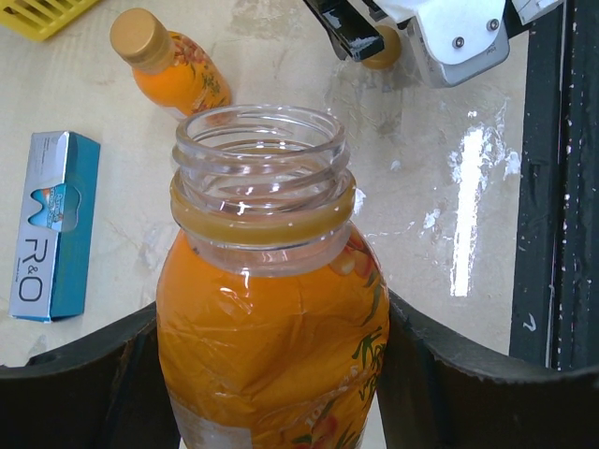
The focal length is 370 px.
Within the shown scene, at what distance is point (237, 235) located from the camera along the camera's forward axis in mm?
70

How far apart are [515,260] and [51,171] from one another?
0.443 metres

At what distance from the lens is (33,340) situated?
0.383 metres

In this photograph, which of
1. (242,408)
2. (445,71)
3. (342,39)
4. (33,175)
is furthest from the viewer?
(33,175)

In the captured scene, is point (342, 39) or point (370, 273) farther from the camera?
point (342, 39)

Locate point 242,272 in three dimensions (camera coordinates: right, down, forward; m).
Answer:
(-0.013, 0.009, 0.074)

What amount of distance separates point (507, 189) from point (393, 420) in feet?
0.905

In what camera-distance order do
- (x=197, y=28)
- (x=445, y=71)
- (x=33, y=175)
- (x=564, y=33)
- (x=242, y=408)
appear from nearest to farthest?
(x=242, y=408) < (x=445, y=71) < (x=564, y=33) < (x=33, y=175) < (x=197, y=28)

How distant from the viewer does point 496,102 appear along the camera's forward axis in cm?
32.9

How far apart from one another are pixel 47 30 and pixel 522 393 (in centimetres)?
55.0

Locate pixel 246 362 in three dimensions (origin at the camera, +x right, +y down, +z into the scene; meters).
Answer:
(-0.012, 0.027, 0.074)

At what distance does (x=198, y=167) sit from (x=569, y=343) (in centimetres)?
33.7

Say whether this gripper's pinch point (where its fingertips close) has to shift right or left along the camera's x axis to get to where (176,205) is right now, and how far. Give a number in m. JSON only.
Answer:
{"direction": "left", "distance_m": 0.018}

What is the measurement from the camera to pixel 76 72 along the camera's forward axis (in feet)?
1.378

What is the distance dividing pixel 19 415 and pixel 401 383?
8.2 centimetres

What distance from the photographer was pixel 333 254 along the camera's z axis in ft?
0.265

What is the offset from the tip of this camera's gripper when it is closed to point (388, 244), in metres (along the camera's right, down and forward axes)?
(0.083, -0.009, 0.181)

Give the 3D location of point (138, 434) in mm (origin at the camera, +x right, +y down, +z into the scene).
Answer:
(-40, 49, 85)

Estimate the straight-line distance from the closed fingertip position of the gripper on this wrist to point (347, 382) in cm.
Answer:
6.2

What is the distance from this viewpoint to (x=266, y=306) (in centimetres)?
7.3

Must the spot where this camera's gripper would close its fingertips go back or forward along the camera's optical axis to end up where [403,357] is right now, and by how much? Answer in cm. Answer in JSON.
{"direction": "back", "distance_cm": 5.4}

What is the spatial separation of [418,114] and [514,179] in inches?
4.02

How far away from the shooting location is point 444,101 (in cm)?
33.7

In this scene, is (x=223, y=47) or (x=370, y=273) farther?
(x=223, y=47)

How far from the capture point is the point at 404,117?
34.2cm

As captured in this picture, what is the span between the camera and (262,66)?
376 mm

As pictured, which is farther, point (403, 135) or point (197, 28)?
point (197, 28)
